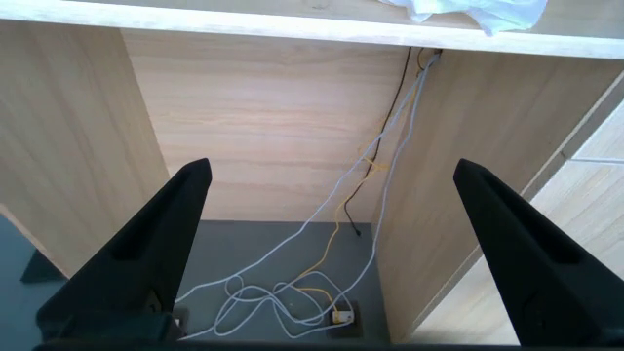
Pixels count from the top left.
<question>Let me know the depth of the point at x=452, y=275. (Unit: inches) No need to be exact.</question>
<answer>27</answer>
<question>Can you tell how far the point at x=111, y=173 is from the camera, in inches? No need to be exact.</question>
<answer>29</answer>
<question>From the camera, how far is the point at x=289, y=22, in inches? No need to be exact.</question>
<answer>11</answer>
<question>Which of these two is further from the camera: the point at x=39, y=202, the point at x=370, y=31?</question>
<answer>point at x=39, y=202</answer>
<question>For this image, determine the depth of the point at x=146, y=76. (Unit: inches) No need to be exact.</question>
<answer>33</answer>
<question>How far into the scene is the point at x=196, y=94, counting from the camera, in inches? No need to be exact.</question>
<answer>34</answer>
